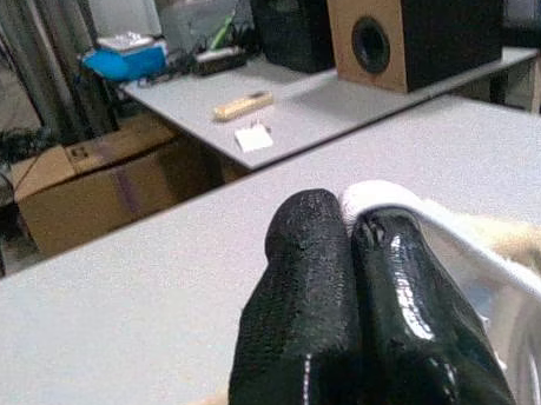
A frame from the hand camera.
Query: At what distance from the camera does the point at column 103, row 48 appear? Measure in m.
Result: 1.400 m.
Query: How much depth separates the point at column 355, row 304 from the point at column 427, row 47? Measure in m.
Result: 0.754 m.
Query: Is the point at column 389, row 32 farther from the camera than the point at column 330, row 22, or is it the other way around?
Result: The point at column 330, row 22.
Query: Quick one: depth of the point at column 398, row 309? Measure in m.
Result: 0.062 m.
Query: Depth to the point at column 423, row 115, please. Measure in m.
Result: 0.750 m.
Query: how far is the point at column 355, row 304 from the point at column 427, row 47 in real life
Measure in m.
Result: 0.851 m.
